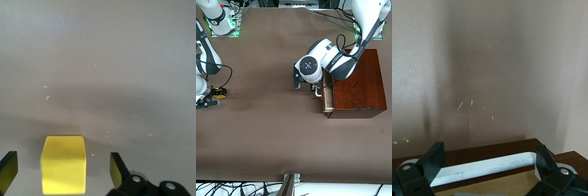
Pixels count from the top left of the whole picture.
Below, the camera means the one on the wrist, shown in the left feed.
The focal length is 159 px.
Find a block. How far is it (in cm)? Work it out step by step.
Position in the image: (63, 163)
Endpoints: (40, 165), (86, 165)
Size in pixels = 86 - 40 = 46 px
True size ≈ 4.7 cm
Distance = focal length * true size / size in pixels = 159 * 4.7 / 46 = 16.2 cm
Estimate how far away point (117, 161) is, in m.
0.127
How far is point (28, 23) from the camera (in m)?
0.177
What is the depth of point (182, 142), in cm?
21.7
